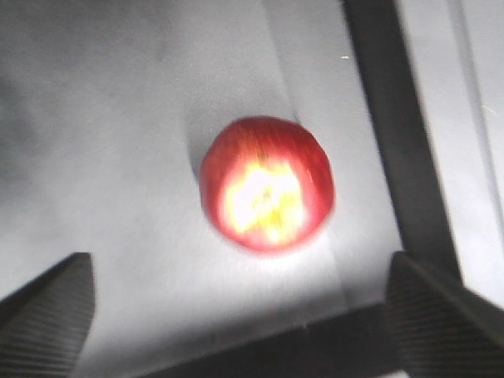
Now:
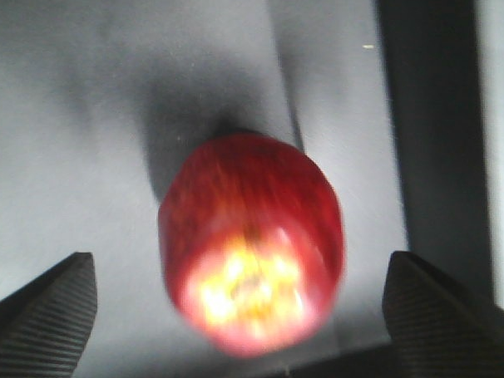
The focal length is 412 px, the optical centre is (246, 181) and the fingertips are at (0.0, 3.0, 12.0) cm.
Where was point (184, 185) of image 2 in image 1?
[217, 144]
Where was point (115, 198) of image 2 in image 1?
[164, 178]
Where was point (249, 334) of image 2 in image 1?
[265, 238]
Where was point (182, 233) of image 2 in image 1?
[218, 166]
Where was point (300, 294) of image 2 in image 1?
[299, 203]
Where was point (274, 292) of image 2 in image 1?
[281, 201]
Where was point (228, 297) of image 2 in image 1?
[250, 206]
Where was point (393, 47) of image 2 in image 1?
[362, 56]
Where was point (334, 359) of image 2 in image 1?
[343, 315]
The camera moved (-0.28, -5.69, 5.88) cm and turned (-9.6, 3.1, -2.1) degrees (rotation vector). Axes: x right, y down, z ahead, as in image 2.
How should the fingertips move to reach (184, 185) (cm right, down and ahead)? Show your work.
In image 1: (217, 144)
Lens distortion: small
Corrected for the turn = (217, 144) rotated by (9.6, -3.1, 2.1) degrees = (196, 71)
Disparity in y = 71 − 185 = -114 px
Pixels from centre = 71 − 181 = -110 px
Depth = (focal length × move down − pixels from centre × move ahead) ÷ disparity = (412 × (-5.69) − (-110) × 5.88) ÷ (-114) = (-2344.28 − (-646.8)) ÷ (-114) = -1697.48 ÷ (-114) = 14.9 cm
Right of the camera = (x − centre x) × depth ÷ focal length = (184 − 246) × 14.9 ÷ 412 = -2.2 cm
Down from the camera = (y − centre y) × depth ÷ focal length = (185 − 181) × 14.9 ÷ 412 = 0.1 cm
Offset = (right, down, depth) − fingertips = (-2.2, 0.1, 14.9) − (0.0, 3.0, 12.0) = (-2.2, -2.9, 2.9) cm
Between the fingers? no
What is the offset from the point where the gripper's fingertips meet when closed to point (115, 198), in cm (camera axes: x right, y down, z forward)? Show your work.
In image 1: (164, 178)
Lens distortion: small
Corrected for the turn = (164, 178) rotated by (9.6, -3.1, 2.1) degrees = (140, 104)
Disparity in y = 104 − 198 = -94 px
Pixels from centre = 104 − 181 = -77 px
Depth = (focal length × move down − pixels from centre × move ahead) ÷ disparity = (412 × (-5.69) − (-77) × 5.88) ÷ (-94) = (-2344.28 − (-452.76)) ÷ (-94) = -1891.52 ÷ (-94) = 20.1 cm
Right of the camera = (x − centre x) × depth ÷ focal length = (115 − 246) × 20.1 ÷ 412 = -6.4 cm
Down from the camera = (y − centre y) × depth ÷ focal length = (198 − 181) × 20.1 ÷ 412 = 0.8 cm
Offset = (right, down, depth) − fingertips = (-6.4, 0.8, 20.1) − (0.0, 3.0, 12.0) = (-6.4, -2.2, 8.1) cm
Between the fingers? no
